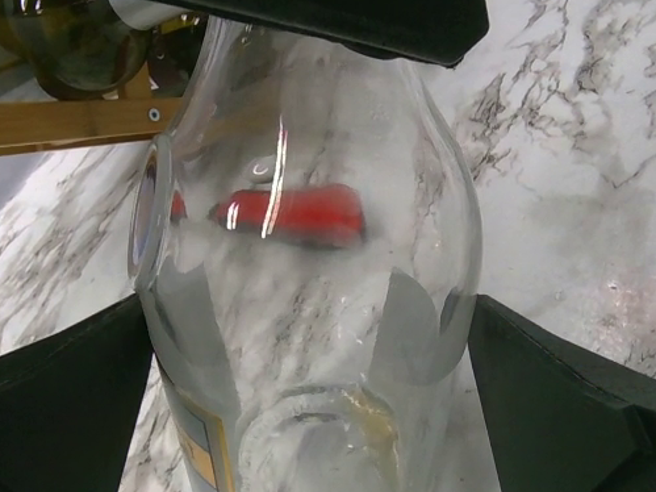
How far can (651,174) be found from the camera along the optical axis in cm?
23.4

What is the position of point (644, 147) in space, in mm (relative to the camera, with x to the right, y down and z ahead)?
(151, -47, 242)

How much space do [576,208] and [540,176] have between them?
0.027 metres

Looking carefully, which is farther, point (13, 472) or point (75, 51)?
point (75, 51)

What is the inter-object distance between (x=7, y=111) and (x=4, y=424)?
0.212 metres

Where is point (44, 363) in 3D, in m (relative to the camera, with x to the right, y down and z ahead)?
(-0.051, 0.021, 0.093)

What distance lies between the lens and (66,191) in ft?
1.694

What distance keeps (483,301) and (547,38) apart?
243 millimetres

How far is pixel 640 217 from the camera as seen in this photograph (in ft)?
0.739

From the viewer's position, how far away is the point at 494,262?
249 millimetres

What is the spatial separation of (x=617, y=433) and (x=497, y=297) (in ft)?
0.564

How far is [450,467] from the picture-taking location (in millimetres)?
210

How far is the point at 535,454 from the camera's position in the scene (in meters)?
0.099

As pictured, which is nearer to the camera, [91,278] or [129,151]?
[91,278]

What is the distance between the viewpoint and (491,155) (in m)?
0.284

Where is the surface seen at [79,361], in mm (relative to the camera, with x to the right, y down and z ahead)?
(-50, 23, 103)

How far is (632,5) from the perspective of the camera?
0.292 metres

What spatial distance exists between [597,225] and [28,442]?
9.11 inches

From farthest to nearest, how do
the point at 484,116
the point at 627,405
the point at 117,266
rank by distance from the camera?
1. the point at 117,266
2. the point at 484,116
3. the point at 627,405

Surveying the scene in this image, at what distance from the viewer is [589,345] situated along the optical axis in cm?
20.9

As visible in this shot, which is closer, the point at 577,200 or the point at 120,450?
the point at 120,450

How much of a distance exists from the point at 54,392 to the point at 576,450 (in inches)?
3.60

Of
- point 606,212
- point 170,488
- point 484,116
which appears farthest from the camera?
point 484,116
